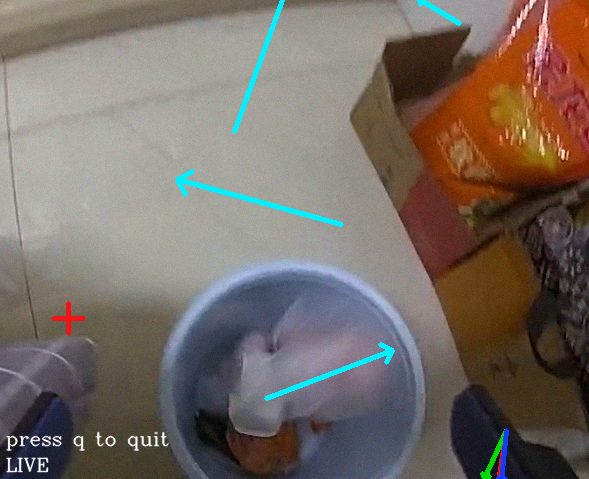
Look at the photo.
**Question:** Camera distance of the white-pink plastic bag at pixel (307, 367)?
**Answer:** around 25.5 inches

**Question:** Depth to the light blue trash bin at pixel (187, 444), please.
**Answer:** around 17.9 inches

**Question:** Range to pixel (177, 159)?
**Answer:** around 32.2 inches

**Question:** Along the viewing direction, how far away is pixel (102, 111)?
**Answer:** around 32.3 inches

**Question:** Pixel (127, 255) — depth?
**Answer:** around 29.5 inches

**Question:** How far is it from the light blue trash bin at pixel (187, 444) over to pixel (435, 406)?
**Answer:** around 17.6 inches

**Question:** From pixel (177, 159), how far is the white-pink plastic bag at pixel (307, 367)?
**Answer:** around 15.3 inches

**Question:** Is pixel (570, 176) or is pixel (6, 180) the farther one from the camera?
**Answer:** pixel (6, 180)

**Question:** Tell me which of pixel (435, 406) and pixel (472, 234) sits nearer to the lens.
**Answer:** pixel (472, 234)

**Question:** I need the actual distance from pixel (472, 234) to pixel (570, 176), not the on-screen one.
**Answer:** around 6.5 inches

